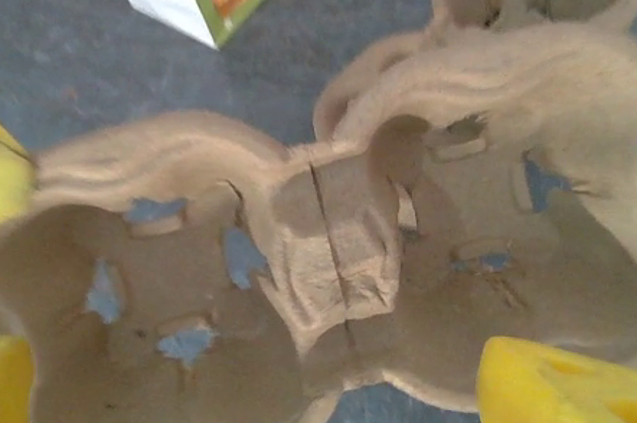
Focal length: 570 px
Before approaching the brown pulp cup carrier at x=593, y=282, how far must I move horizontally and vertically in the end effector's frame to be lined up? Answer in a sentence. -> The gripper should go 0.100 m to the right and 0.035 m down.
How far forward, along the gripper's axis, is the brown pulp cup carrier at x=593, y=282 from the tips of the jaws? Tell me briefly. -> 0.063 m more.
